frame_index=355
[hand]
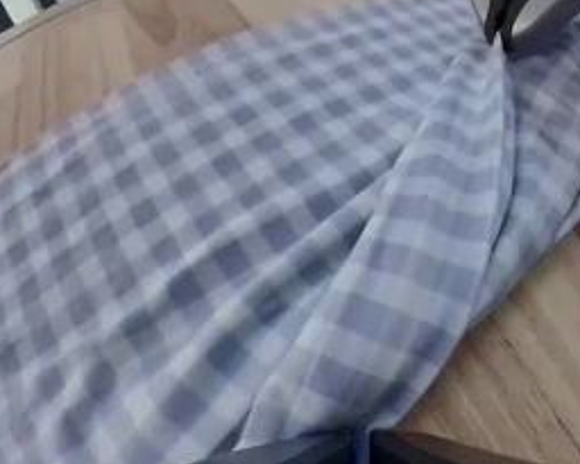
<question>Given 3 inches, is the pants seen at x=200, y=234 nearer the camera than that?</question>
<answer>No.</answer>
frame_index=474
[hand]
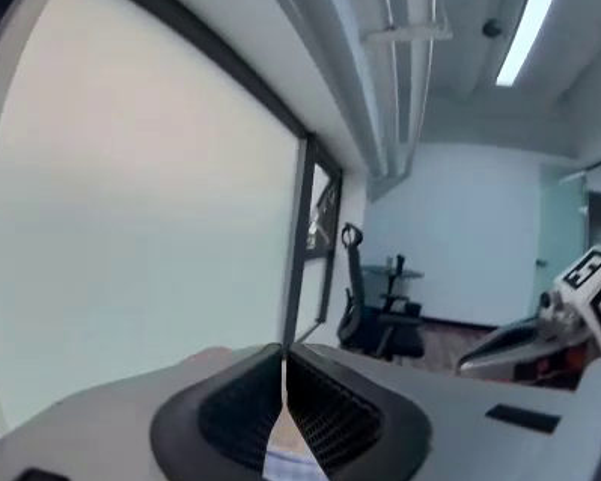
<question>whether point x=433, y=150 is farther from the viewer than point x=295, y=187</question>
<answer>Yes.</answer>
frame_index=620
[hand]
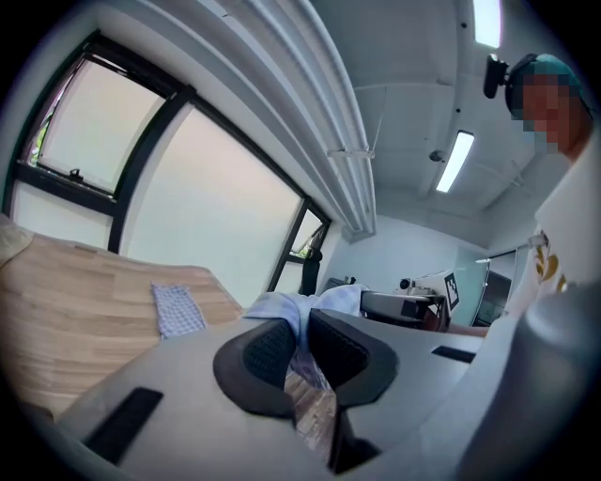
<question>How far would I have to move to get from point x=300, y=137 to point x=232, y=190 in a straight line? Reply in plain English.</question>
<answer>Somewhere around 30.8 inches.</answer>
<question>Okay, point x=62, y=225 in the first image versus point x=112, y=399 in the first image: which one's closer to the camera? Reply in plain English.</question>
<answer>That would be point x=112, y=399 in the first image.</answer>
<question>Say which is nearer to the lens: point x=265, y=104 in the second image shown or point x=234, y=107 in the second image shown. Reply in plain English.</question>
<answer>Point x=234, y=107 in the second image shown is the nearer one.</answer>
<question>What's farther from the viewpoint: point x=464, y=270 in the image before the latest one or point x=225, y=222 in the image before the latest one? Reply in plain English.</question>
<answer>Looks like point x=464, y=270 in the image before the latest one.</answer>
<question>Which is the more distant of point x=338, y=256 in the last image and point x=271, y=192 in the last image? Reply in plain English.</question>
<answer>Point x=338, y=256 in the last image is the more distant one.</answer>
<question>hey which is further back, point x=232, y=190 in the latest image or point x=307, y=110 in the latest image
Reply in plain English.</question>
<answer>It would be point x=232, y=190 in the latest image.</answer>
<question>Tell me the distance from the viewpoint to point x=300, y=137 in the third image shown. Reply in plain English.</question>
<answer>Close to 44.2 inches.</answer>
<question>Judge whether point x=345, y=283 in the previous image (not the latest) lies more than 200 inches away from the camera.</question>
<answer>No.</answer>
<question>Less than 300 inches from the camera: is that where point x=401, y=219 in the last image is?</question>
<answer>Yes.</answer>
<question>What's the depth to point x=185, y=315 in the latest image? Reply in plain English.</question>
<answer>Roughly 13.9 inches from the viewpoint.</answer>
